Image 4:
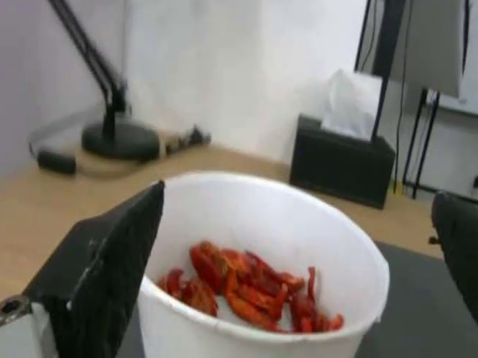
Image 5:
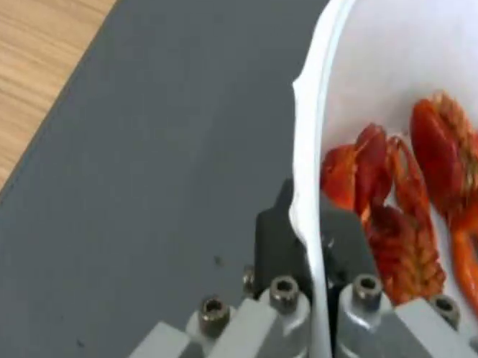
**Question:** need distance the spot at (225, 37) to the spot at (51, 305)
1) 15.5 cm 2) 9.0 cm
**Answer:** 1

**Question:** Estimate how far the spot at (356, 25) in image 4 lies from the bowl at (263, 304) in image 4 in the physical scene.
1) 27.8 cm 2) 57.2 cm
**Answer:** 2

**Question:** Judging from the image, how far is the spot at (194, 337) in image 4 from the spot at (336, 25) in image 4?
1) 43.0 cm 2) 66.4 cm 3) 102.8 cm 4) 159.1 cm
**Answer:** 2

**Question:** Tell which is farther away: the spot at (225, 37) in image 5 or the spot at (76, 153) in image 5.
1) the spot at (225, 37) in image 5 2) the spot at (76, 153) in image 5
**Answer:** 1

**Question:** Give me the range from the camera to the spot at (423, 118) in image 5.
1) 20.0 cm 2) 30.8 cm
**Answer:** 1

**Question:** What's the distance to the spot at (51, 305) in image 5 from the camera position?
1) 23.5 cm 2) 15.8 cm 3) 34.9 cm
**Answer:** 2

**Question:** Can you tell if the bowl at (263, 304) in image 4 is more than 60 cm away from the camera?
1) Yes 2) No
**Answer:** 2

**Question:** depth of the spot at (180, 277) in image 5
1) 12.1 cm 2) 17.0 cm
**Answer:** 2

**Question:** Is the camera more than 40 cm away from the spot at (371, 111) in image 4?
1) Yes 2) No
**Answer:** 1

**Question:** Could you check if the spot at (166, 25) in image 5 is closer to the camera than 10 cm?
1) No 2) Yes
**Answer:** 1

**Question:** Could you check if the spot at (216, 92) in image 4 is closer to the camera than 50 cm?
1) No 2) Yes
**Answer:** 1

